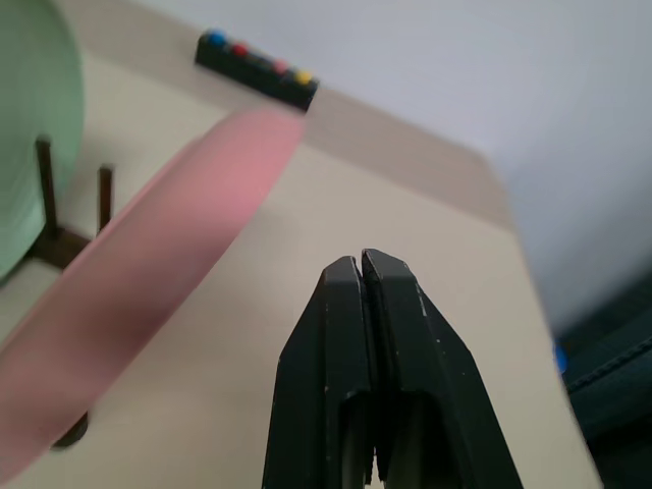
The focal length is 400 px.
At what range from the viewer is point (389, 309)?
0.229ft

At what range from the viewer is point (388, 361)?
2.51 inches

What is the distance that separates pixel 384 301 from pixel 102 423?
208mm

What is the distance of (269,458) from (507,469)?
1.27 inches

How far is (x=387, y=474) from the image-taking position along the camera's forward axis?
0.067 m

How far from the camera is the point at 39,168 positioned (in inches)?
8.98

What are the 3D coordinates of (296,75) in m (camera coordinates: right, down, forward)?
(-0.032, -0.222, 0.529)

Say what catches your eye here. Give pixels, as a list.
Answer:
- pink plate (153, 307)

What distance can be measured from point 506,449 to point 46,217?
0.279 m

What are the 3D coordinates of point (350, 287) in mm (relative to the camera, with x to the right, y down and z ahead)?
(6, 8, 76)

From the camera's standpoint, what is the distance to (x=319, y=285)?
0.080 metres

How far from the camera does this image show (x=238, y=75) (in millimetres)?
522

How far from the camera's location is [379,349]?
0.069 meters

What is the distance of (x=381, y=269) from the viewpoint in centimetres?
8.2
